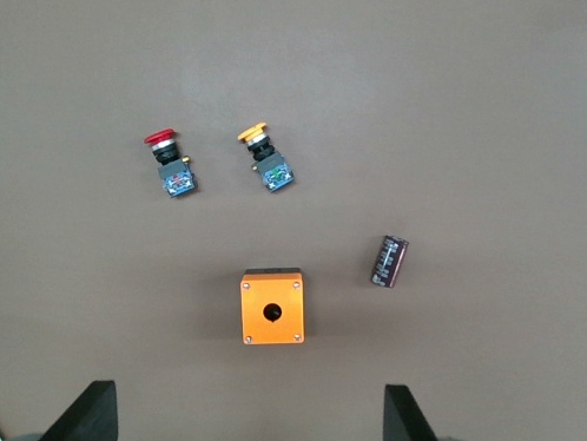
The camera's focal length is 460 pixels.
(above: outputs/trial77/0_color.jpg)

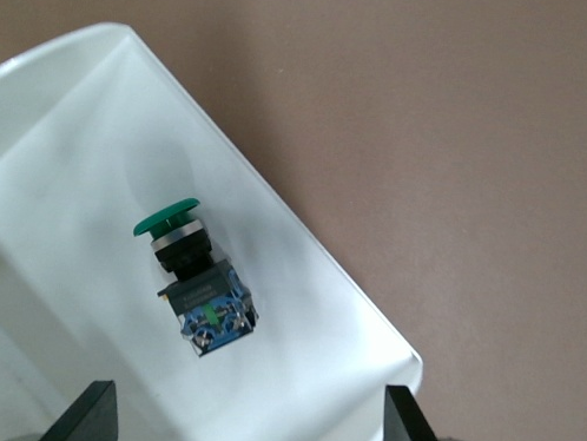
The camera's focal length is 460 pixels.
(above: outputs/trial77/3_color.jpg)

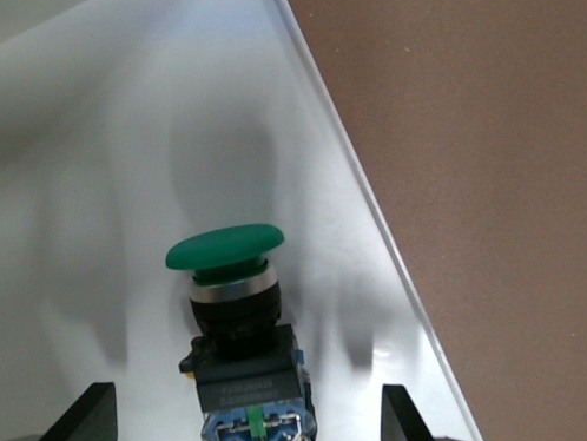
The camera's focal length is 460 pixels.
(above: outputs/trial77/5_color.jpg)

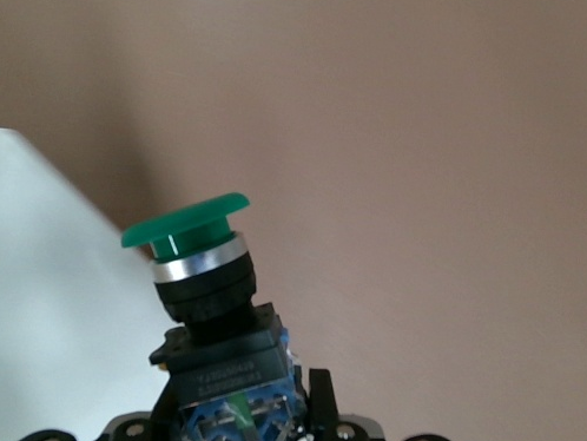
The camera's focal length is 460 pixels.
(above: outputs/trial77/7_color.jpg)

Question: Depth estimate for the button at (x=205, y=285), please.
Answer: 0.123 m

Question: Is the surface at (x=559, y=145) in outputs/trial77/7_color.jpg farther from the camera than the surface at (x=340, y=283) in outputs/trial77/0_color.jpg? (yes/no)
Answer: no

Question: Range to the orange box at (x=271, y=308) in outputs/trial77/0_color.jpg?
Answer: 0.540 m

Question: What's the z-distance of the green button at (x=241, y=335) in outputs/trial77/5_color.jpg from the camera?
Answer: 0.142 m

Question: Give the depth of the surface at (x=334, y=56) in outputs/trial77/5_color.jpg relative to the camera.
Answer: 0.238 m

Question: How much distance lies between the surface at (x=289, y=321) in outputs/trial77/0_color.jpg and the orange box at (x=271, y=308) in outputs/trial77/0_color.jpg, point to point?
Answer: 0.026 m

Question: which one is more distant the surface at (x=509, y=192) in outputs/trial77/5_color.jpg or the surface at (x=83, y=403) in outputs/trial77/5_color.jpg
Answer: the surface at (x=509, y=192) in outputs/trial77/5_color.jpg

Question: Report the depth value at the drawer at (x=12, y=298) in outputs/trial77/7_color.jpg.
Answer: 0.254 m

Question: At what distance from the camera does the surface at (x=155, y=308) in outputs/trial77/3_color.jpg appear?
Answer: 0.264 m

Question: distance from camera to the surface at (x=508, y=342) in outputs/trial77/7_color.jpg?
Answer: 0.381 m

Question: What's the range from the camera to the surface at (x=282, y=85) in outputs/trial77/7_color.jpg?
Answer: 0.367 m

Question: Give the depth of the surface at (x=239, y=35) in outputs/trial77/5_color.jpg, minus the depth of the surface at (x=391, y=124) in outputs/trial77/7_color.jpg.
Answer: -0.220 m

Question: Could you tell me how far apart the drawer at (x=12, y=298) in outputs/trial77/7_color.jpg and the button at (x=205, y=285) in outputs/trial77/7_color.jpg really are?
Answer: 0.191 m

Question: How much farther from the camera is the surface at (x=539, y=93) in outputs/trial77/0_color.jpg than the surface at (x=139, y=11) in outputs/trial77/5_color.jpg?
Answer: 0.412 m

